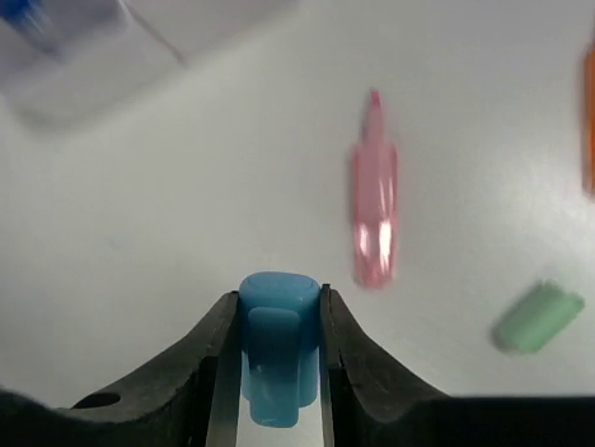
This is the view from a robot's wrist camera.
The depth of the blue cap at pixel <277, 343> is 13.7cm.
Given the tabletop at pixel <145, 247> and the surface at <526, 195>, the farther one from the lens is the tabletop at pixel <145, 247>.
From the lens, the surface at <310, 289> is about 13.6cm away.
